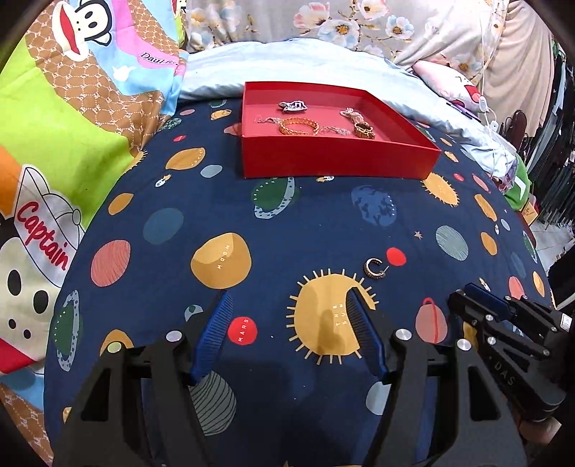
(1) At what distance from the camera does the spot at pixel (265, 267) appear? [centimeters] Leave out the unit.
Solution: 16
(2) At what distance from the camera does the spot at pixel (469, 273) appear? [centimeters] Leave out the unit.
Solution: 17
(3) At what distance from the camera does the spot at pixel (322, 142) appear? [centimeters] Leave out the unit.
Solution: 20
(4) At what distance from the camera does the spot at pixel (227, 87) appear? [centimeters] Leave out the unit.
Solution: 36
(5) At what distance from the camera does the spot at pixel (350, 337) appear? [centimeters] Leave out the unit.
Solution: 13
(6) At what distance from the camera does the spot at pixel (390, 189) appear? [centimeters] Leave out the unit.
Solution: 23
